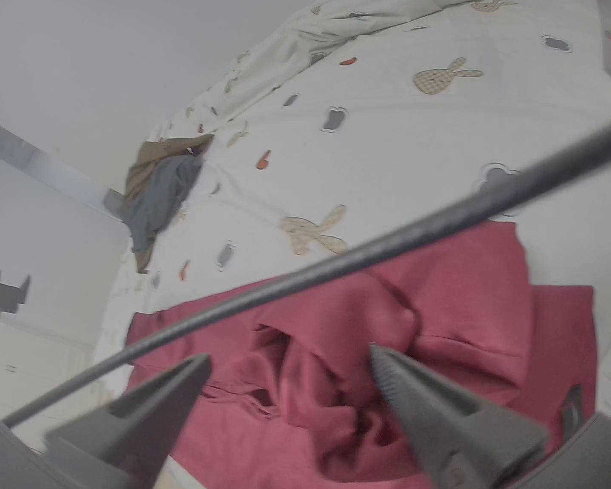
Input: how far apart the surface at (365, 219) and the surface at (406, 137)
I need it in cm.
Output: 10.2
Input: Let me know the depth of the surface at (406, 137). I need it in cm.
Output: 20.8
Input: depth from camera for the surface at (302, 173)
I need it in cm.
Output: 28.6
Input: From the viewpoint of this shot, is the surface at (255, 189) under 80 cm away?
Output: yes
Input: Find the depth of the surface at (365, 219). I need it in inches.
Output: 8.0
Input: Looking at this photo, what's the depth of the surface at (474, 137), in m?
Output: 0.162
